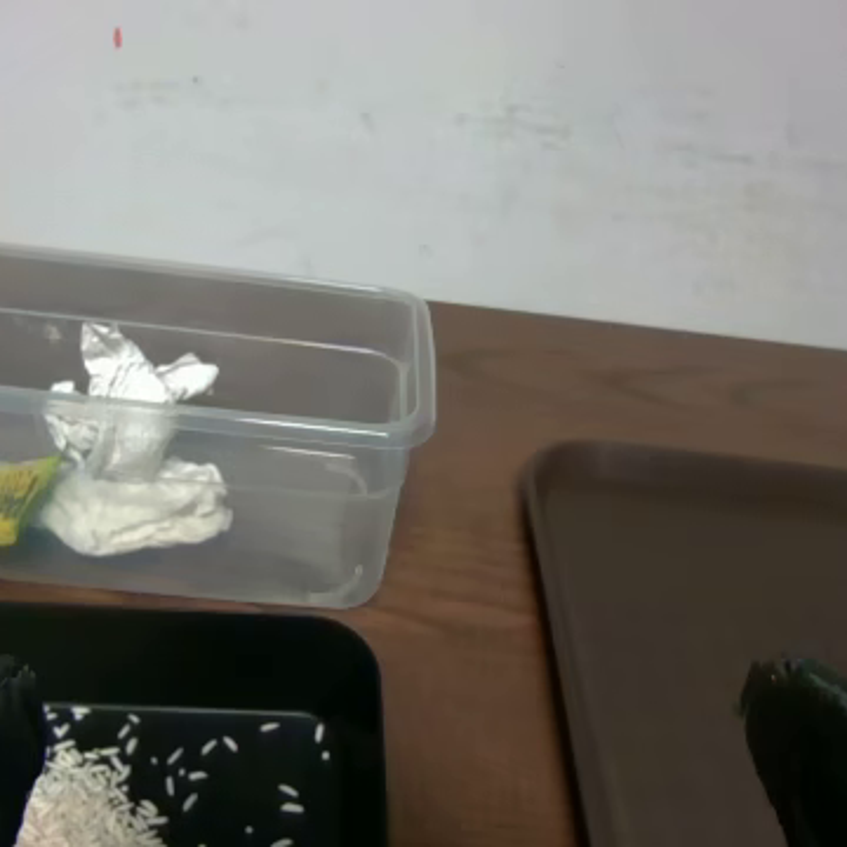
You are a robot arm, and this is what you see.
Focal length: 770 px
How far should I advance the hand so its fingertips are level with the black tray seen at (215, 674) in inches? No need to be exact. Just the number.

5

Lateral offset direction of the black tray seen at (215, 674) relative to the TCP: left or right?

left

